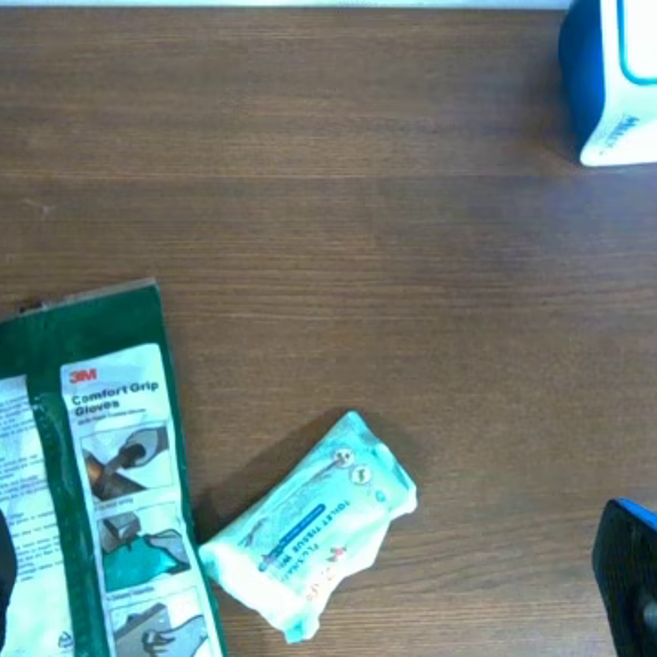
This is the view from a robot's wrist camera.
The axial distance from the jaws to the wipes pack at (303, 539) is 0.165 metres.
